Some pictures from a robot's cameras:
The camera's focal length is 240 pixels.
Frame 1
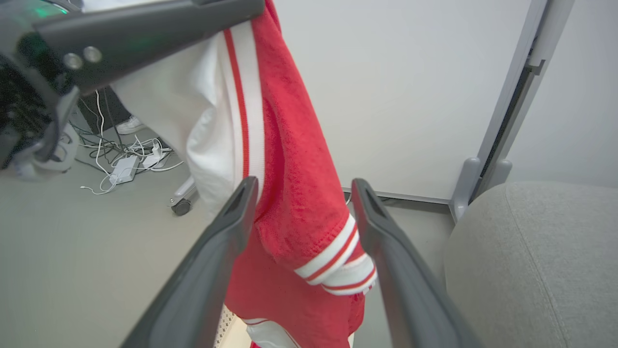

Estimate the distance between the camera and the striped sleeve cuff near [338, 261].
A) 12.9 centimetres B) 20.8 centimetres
A
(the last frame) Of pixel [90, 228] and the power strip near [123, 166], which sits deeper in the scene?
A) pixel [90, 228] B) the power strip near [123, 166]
B
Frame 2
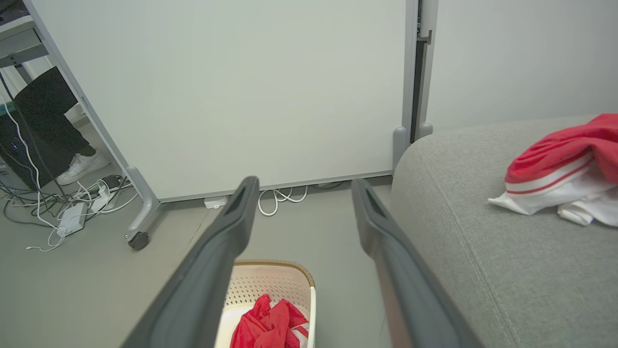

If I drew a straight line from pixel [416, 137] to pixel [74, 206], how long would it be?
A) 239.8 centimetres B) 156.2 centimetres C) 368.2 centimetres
B
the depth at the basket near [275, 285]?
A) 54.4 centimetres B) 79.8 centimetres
A
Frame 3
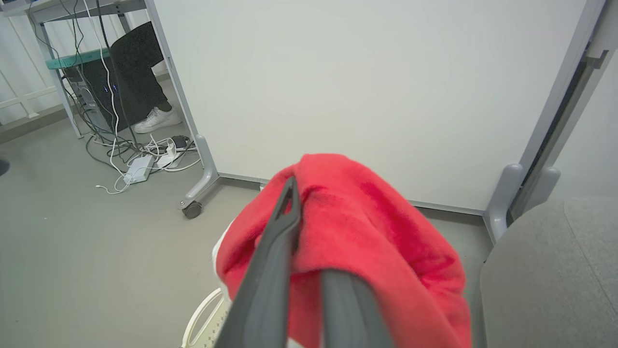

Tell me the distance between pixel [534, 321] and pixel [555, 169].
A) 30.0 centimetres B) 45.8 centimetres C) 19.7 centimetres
B
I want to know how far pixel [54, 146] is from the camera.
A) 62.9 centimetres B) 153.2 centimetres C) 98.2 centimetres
B
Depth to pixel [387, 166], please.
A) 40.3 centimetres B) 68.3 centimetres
B
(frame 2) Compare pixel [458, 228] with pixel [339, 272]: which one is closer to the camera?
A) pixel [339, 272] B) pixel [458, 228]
B
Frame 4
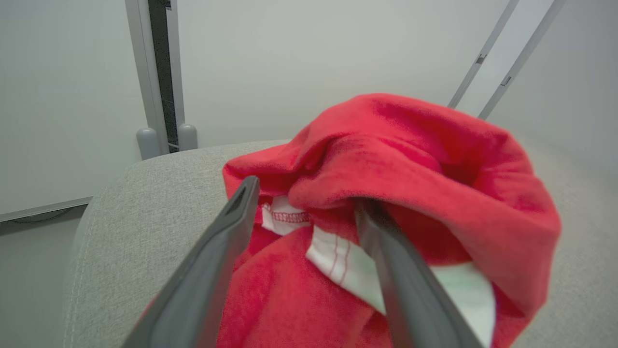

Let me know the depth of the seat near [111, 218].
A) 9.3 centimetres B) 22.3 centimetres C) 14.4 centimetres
B
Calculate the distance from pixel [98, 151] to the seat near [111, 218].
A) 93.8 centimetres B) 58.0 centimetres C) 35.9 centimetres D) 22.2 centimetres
C
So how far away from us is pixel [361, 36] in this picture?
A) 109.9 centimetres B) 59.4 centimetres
B
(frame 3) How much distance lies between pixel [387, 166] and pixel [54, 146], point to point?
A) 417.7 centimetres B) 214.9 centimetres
B
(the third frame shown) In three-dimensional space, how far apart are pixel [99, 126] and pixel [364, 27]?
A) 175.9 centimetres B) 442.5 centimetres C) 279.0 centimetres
A
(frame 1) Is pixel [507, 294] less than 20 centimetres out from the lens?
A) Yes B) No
B
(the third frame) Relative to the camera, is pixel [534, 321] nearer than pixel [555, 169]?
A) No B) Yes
B
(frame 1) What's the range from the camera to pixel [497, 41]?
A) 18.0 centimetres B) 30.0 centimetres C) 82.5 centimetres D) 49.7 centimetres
D
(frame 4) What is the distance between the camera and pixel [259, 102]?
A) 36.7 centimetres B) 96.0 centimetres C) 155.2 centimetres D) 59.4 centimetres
D
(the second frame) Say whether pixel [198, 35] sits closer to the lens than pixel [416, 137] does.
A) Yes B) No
A
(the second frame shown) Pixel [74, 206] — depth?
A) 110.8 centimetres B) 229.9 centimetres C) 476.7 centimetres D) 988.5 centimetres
A
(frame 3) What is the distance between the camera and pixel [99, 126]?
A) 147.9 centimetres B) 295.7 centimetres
A
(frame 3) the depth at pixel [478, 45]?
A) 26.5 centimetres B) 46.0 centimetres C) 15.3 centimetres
B
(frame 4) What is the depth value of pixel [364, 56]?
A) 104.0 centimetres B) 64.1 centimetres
B
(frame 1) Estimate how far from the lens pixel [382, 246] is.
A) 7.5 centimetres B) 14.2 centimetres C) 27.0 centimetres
A
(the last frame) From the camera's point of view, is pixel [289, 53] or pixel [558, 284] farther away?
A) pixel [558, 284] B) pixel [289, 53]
B
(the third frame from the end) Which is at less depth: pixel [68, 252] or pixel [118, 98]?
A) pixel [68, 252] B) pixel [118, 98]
B
